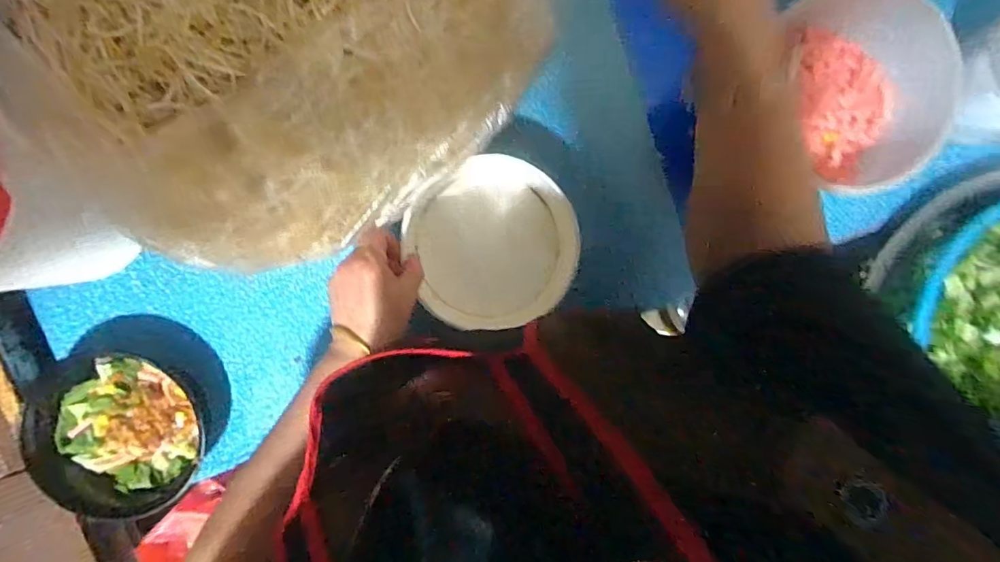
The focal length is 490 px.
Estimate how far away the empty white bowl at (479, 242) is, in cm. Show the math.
Opposite edges: (400, 242), (581, 242)
Actual size ≈ 16.9 cm
Apparent size = 581 − 400 = 181 px
Distance = focal length × actual size ÷ apparent size = 490 × 16.9 ÷ 181 = 45.8 cm
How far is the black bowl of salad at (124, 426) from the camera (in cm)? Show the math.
Opposite edges: (19, 438), (206, 438)
Actual size ≈ 19.4 cm
Apparent size = 206 − 19 = 187 px
Distance = focal length × actual size ÷ apparent size = 490 × 19.4 ÷ 187 = 50.8 cm
